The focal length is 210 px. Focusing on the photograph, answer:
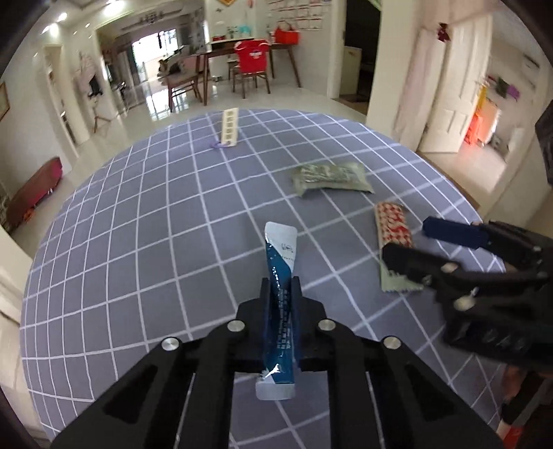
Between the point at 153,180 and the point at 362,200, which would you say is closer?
the point at 362,200

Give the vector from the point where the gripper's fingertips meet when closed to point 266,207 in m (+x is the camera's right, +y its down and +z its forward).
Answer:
(-0.009, -0.053, 0.035)

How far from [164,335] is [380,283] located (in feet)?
0.466

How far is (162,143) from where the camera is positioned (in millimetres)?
246

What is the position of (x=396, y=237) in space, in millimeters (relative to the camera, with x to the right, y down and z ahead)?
(85, 5, 137)

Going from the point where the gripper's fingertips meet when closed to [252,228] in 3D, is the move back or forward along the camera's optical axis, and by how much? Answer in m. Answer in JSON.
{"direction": "forward", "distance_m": 0.023}

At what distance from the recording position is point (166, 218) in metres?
0.161

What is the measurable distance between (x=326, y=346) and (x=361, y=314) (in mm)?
56

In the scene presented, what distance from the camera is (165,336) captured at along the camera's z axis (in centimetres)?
10.5

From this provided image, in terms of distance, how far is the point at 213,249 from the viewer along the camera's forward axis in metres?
0.142

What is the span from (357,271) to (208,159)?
0.593 feet

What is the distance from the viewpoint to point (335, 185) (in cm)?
17.3

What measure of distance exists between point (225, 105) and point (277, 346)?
263.3cm

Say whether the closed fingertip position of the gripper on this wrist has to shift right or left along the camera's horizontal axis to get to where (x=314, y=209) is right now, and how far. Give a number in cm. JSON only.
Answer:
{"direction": "right", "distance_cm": 2.8}

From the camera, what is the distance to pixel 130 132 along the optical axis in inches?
78.97

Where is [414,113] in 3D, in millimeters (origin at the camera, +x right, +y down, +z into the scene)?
(1016, -868, 1166)

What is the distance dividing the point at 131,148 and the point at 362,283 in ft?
1.129

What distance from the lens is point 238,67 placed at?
1.984 meters

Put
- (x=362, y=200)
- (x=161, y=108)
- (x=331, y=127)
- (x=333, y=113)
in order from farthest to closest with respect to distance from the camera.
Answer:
(x=161, y=108)
(x=333, y=113)
(x=331, y=127)
(x=362, y=200)

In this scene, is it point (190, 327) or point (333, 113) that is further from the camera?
point (333, 113)

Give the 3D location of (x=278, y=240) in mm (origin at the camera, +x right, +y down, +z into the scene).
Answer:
(0, 6, 131)

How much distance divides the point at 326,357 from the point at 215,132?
10.71 inches

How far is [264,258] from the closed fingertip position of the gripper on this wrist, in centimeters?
2.0

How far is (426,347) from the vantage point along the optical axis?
97 mm

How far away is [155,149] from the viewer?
0.236 metres

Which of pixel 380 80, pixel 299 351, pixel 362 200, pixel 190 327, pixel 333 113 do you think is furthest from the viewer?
pixel 333 113
